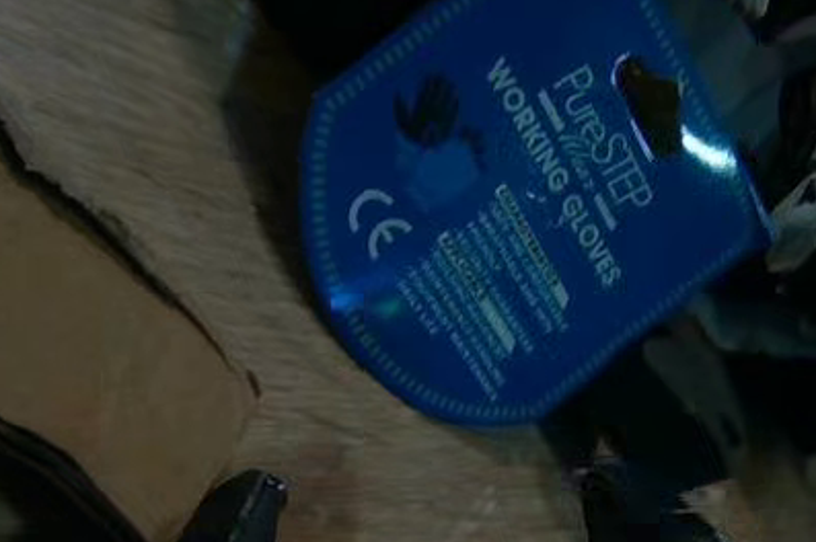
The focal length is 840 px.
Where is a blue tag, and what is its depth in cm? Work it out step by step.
Position in the image: (502, 233)
Edge pixels: (333, 325), (688, 59)
Apparent span = √((688 − 333)² + (325 − 59)²) = 444 px
Real span ≈ 6.8 cm
Depth = focal length × real span / apparent span = 840 × 6.8 / 444 = 12.9 cm
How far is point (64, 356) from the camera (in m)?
0.087
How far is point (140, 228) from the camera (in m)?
0.105
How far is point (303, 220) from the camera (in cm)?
11.7
